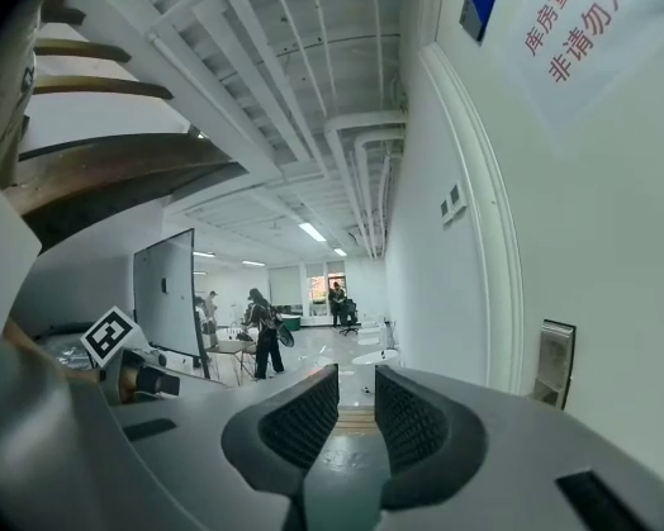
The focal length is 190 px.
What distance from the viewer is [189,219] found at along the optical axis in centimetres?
296.3

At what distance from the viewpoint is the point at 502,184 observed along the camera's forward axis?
0.969 ft

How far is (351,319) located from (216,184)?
3.879 m

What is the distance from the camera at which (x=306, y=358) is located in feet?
12.438

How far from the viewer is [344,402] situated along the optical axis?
2.221 metres

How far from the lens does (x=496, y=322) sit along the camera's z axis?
1.085 ft

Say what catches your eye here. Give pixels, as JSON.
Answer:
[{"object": "lock plate", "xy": [554, 364]}]

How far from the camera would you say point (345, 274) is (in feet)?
14.847

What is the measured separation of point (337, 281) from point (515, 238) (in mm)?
4296

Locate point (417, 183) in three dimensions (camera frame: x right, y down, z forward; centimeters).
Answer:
(48.8, -48.8, 100.1)

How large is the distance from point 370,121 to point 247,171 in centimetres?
123.3

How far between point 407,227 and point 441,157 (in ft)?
3.279

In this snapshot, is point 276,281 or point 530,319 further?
point 276,281

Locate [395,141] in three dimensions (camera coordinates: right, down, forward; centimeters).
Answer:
(45.0, -92.7, 123.0)

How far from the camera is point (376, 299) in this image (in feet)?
14.485

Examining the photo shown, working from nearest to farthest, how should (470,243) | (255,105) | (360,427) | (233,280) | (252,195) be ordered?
(470,243) < (255,105) < (360,427) < (252,195) < (233,280)

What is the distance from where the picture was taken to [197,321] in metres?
1.173

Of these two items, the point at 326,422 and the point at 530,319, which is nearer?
the point at 326,422
